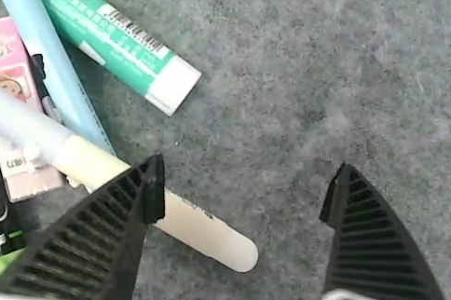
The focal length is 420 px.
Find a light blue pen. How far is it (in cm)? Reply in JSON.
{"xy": [23, 9], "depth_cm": 13.9}
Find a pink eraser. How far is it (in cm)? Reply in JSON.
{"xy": [2, 75], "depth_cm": 13.4}
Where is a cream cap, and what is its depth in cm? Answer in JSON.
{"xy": [206, 235], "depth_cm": 13.7}
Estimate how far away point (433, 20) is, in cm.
19.5
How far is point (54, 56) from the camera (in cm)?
14.0
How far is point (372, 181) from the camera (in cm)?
17.0
